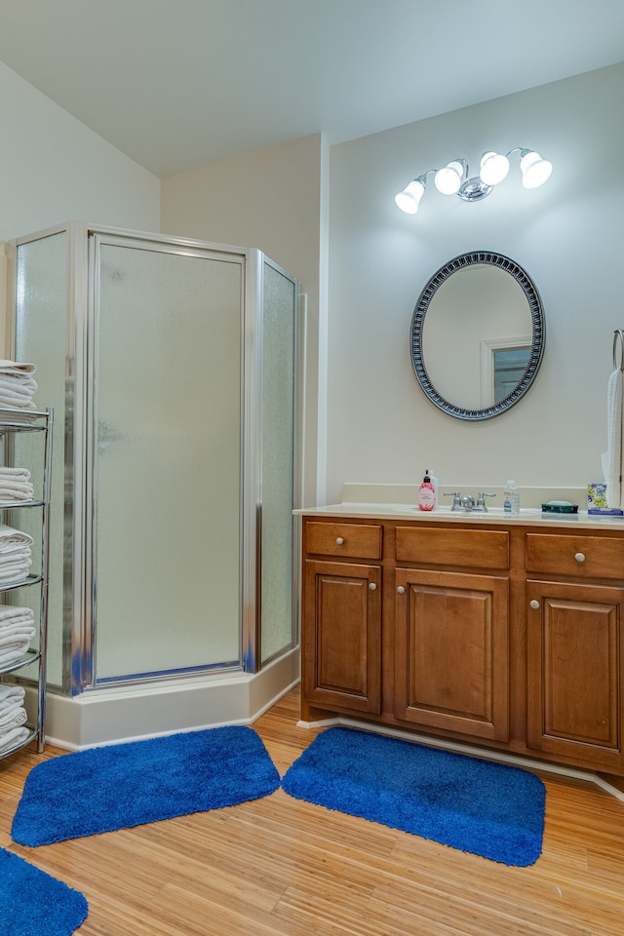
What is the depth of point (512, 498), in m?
2.053
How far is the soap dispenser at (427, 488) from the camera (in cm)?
219.9
